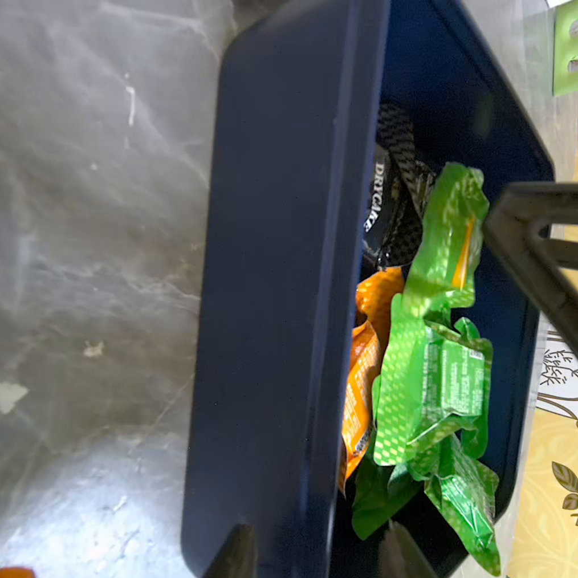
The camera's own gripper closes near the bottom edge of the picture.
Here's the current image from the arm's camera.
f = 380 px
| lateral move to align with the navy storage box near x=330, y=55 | right 0.4 cm |
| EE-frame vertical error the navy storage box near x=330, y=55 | up 10.1 cm |
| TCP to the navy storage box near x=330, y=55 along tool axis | 4.2 cm |
